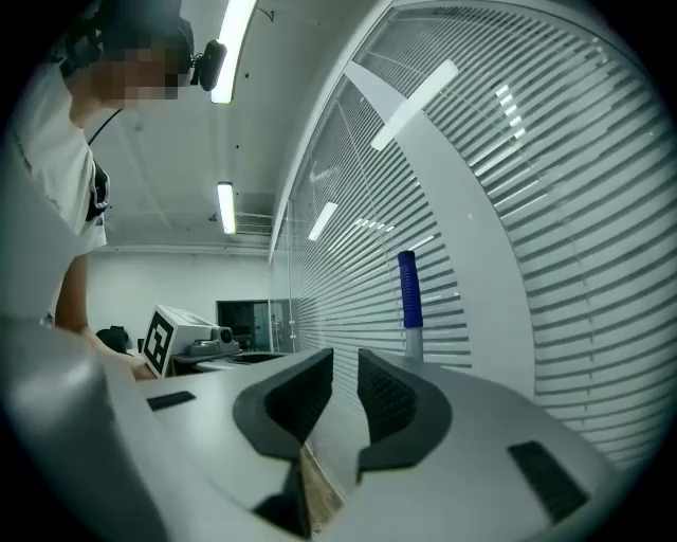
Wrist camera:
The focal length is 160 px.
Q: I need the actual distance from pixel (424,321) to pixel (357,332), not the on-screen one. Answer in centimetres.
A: Approx. 24.7 cm.
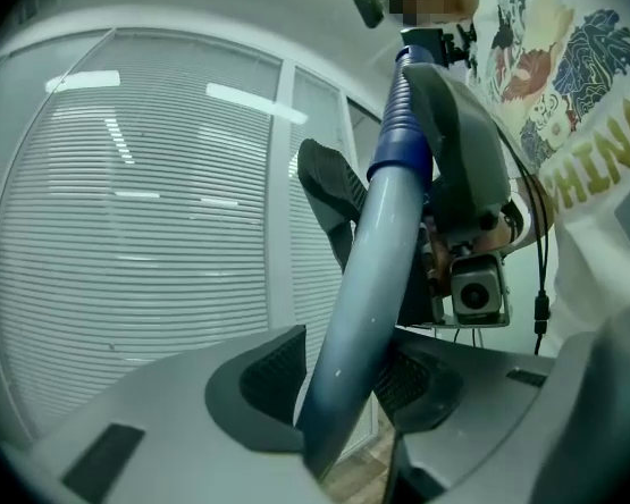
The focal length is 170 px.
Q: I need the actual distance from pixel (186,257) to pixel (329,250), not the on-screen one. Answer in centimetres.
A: Approx. 56.7 cm.
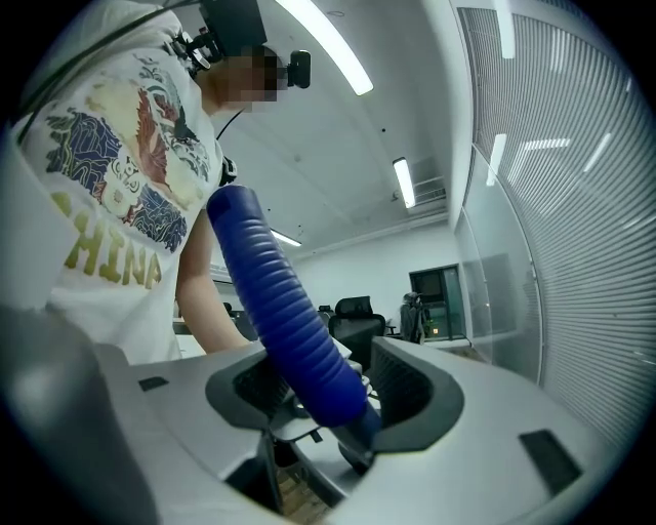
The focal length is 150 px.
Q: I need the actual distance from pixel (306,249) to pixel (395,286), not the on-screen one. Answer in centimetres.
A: Approx. 318.5 cm.
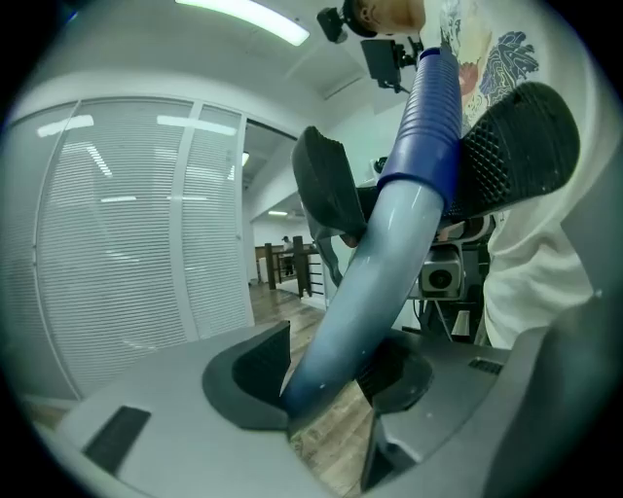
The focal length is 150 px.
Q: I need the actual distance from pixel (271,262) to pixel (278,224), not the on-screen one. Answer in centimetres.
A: Approx. 176.9 cm.
